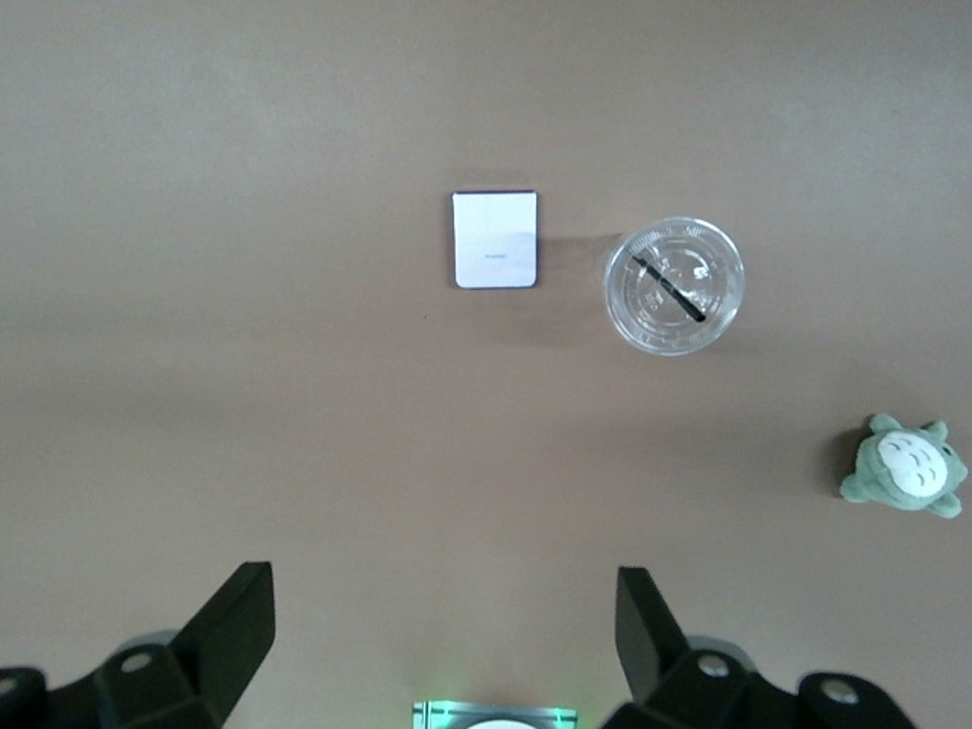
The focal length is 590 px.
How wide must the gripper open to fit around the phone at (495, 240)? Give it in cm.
It measures about 7.5 centimetres.
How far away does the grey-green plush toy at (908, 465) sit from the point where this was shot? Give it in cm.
54.6 centimetres, roughly.
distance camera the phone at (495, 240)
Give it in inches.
It's roughly 21.3 inches from the lens.
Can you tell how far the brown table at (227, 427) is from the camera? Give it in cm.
Around 60.0 centimetres.
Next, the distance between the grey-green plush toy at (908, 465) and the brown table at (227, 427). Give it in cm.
The distance is about 66.5 centimetres.
